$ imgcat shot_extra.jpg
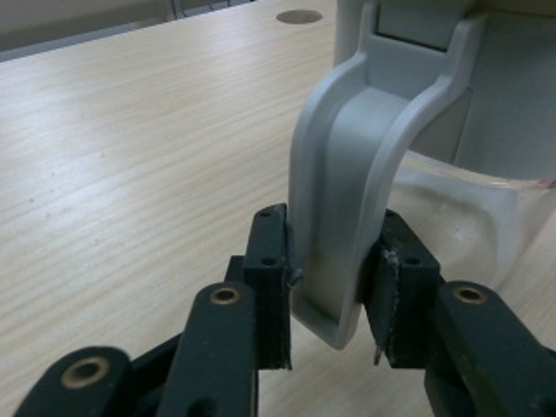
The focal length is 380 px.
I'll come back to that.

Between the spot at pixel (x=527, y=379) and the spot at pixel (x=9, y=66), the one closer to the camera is the spot at pixel (x=527, y=379).
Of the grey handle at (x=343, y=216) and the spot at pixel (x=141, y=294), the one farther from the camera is the spot at pixel (x=141, y=294).
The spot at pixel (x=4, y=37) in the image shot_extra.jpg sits 1.20 m from the camera.
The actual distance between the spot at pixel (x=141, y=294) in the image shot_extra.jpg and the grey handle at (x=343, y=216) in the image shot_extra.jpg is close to 0.10 m.
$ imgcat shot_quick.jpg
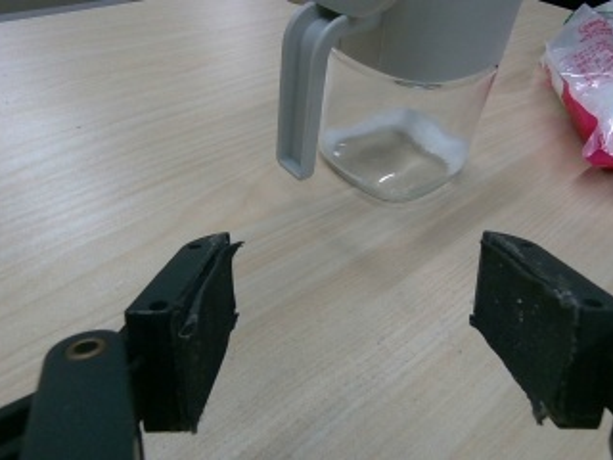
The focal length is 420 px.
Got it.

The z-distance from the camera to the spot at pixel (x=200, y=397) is 0.08 m.
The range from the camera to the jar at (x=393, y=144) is 0.19 m.
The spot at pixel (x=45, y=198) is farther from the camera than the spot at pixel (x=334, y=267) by 0.03 m.
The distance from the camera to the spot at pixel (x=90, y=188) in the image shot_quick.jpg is 0.22 m.
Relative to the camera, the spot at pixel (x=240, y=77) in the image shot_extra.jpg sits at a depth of 0.29 m.
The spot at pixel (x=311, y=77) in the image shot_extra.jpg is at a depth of 0.29 m.
